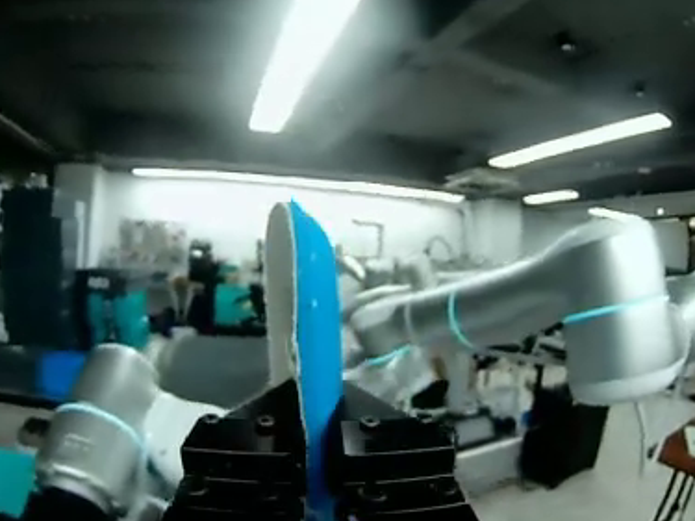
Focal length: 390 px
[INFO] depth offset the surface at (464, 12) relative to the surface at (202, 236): -2.72 m
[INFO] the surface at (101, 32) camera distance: 2.23 m
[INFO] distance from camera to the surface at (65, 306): 1.43 m
